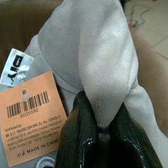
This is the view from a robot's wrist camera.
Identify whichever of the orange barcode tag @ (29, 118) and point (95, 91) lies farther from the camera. the orange barcode tag @ (29, 118)
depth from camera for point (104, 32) 7.8 cm
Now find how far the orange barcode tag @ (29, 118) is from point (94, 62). 6.6 cm
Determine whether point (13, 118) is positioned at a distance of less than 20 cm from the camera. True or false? true
